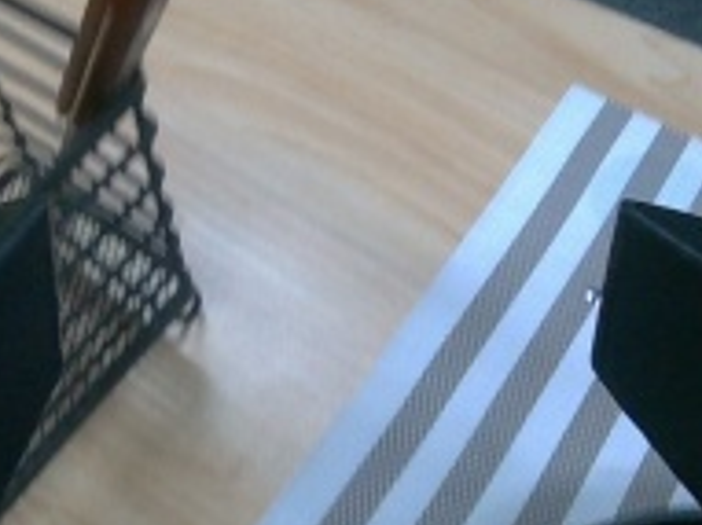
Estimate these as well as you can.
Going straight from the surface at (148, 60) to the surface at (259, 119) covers 6 centimeters.
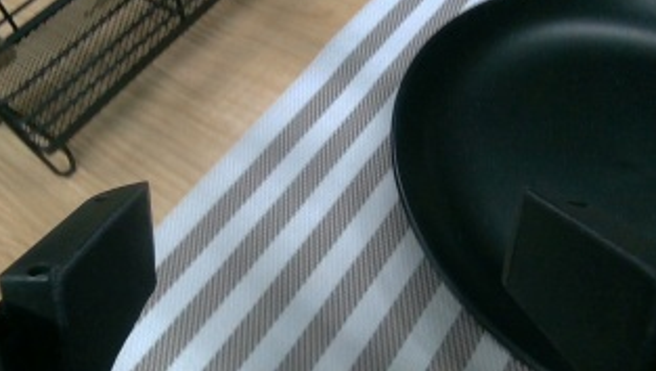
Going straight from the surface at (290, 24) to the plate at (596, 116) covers 17 centimeters.
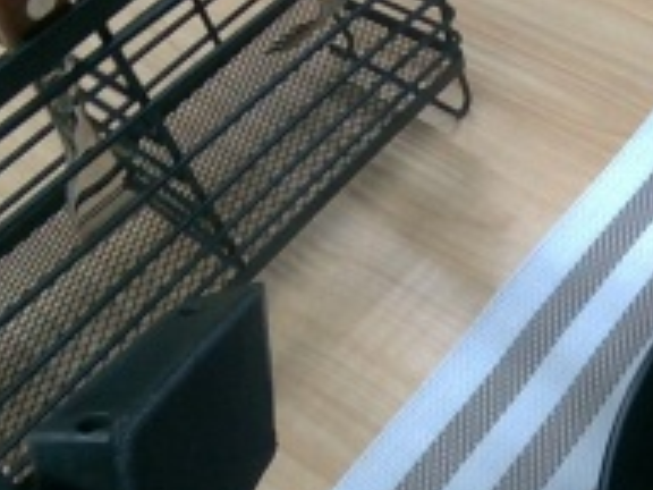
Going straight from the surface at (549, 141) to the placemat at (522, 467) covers 12 centimeters.
